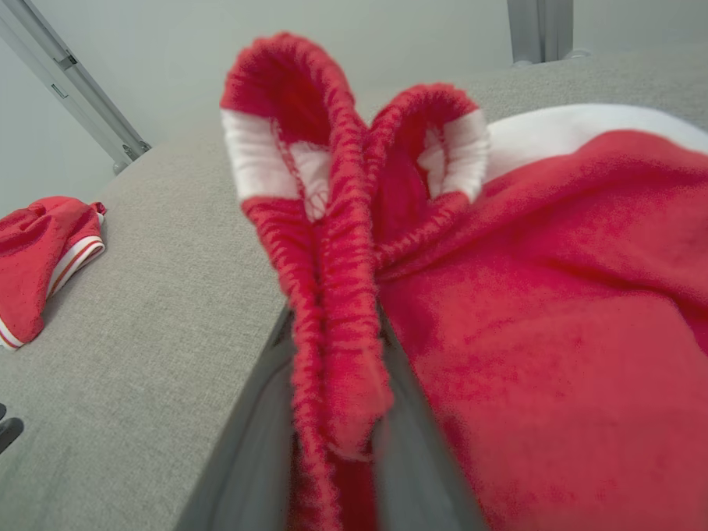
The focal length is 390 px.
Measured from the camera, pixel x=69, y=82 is 84.5 cm away.
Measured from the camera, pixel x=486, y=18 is 52.9 cm away.
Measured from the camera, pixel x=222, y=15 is 64.9 cm away.
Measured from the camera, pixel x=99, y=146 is 91.0 cm away.
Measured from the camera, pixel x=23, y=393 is 26.0 cm away.
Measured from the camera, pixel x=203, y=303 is 23.6 cm away.
